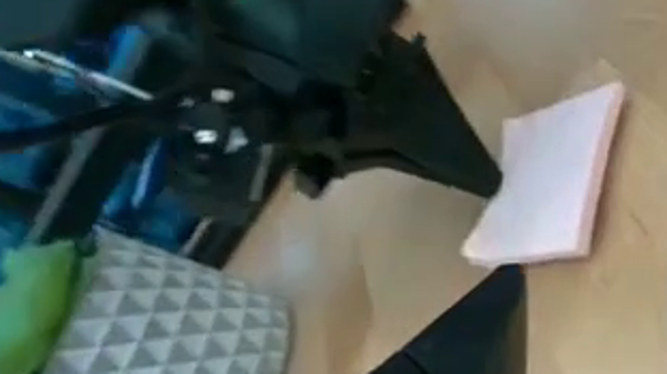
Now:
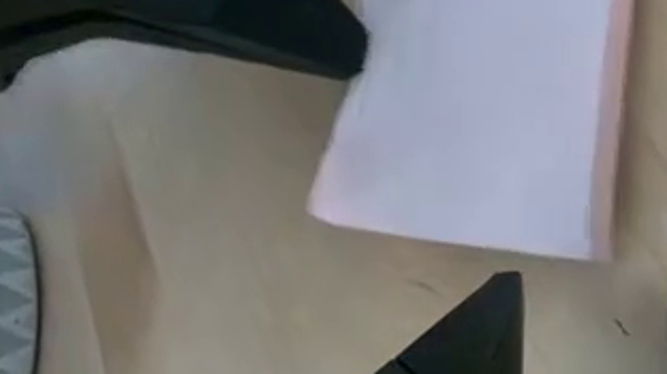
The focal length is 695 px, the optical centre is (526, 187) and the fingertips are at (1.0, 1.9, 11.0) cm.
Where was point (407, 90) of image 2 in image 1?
[520, 195]
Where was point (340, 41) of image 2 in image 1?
[489, 175]
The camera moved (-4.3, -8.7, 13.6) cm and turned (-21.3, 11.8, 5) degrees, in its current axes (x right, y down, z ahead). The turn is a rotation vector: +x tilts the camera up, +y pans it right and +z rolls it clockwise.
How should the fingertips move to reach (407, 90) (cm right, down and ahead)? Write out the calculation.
In image 1: (520, 195)
Lens distortion: small
Corrected for the turn = (520, 195) rotated by (21.3, -11.8, -5) degrees = (356, -71)
Shift in y = -71 - 90 = -161 px
Pixels from centre = -71 - 187 = -258 px
Depth = (focal length * move down - pixels from centre * move ahead) / shift = (695 * (-8.7) - (-258) * 13.6) / (-161) = (-6046.5 - (-3508.8)) / (-161) = -2537.7 / (-161) = 15.8 cm
Right of the camera = (x - centre x) * depth / focal length = (407 - 526) * 15.8 / 695 = -2.7 cm
Down from the camera = (y - centre y) * depth / focal length = (90 - 187) * 15.8 / 695 = -2.2 cm
Offset = (right, down, depth) - fingertips = (-2.7, -2.2, 15.8) - (1.0, 1.9, 11.0) = (-3.7, -4.1, 4.8) cm
Would closing now pinch that exact spot? no
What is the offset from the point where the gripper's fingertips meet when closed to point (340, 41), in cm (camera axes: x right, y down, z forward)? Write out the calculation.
In image 1: (489, 175)
Lens distortion: small
Corrected for the turn = (489, 175) rotated by (21.3, -11.8, -5) degrees = (318, -93)
Shift in y = -93 - 41 = -134 px
Pixels from centre = -93 - 187 = -280 px
Depth = (focal length * move down - pixels from centre * move ahead) / shift = (695 * (-8.7) - (-280) * 13.6) / (-134) = (-6046.5 - (-3808)) / (-134) = -2238.5 / (-134) = 16.7 cm
Right of the camera = (x - centre x) * depth / focal length = (340 - 526) * 16.7 / 695 = -4.5 cm
Down from the camera = (y - centre y) * depth / focal length = (41 - 187) * 16.7 / 695 = -3.5 cm
Offset = (right, down, depth) - fingertips = (-4.5, -3.5, 16.7) - (1.0, 1.9, 11.0) = (-5.5, -5.4, 5.7) cm
Would closing now pinch that exact spot? no
